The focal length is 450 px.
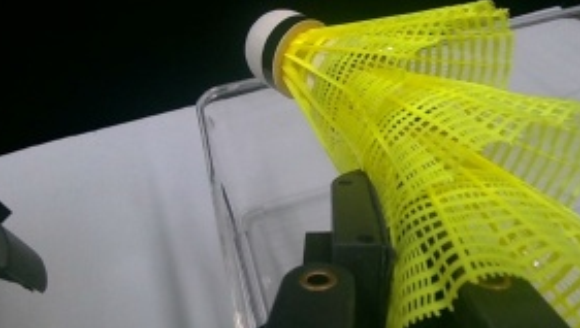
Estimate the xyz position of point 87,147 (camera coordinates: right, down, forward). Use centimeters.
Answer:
(-12.3, -1.0, 29.1)

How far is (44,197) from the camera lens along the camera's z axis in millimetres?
264

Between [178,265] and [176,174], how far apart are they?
6.3 centimetres

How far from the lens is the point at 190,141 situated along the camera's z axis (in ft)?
0.936

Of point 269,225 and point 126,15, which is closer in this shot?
point 269,225

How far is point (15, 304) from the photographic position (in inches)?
8.56

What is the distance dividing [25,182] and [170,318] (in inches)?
5.31

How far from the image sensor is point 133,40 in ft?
1.975

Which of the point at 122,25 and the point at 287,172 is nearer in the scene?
the point at 287,172

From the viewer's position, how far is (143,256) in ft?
0.747

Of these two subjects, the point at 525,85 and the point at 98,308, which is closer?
the point at 98,308

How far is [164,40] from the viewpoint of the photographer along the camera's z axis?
61.9cm

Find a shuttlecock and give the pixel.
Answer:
(440, 149)

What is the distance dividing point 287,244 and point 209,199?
0.182 feet

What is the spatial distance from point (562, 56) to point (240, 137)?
0.238 metres

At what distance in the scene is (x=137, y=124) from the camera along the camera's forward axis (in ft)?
0.991

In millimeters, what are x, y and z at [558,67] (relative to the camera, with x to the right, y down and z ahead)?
(190, -69, 300)

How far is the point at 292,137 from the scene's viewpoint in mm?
276
